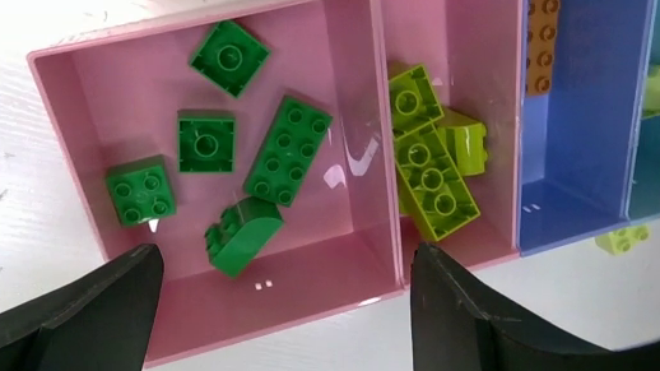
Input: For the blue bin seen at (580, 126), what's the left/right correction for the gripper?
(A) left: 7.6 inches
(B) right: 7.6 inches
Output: B
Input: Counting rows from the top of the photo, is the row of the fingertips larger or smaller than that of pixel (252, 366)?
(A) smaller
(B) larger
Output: A
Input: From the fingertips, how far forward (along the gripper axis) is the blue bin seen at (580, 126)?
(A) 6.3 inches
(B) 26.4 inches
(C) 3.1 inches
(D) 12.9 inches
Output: A
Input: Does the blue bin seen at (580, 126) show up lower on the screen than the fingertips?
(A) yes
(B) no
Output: B
